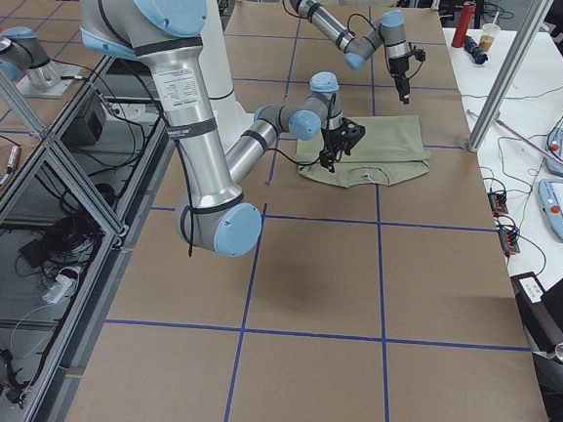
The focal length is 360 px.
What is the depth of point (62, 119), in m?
1.620
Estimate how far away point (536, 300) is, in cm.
110.5
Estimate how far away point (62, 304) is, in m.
1.822
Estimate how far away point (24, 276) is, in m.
1.917
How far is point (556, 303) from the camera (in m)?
0.972
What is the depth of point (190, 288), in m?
1.092
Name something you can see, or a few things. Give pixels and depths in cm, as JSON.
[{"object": "black box device", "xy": [89, 125], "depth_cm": 243.0}, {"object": "folded dark blue umbrella", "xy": [470, 46], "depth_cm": 202.5}, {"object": "iced coffee cup", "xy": [489, 32], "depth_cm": 202.3}, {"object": "aluminium frame post", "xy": [535, 15], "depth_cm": 101.8}, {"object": "red cylindrical bottle", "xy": [465, 17], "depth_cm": 195.2}]
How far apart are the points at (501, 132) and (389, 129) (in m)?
0.571
